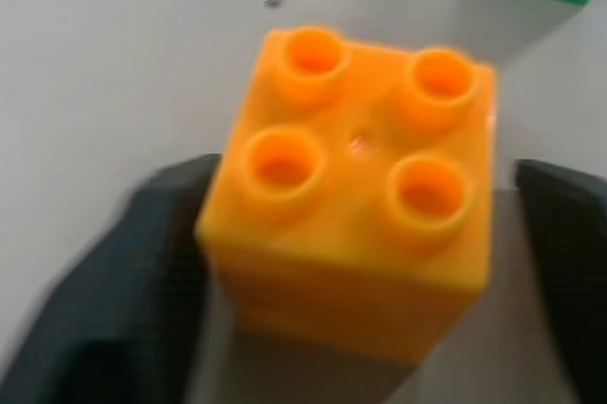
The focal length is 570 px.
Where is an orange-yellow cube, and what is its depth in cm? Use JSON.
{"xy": [342, 228], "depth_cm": 6.8}
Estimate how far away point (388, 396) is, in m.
0.086
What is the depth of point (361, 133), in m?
0.076
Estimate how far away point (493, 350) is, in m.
0.087
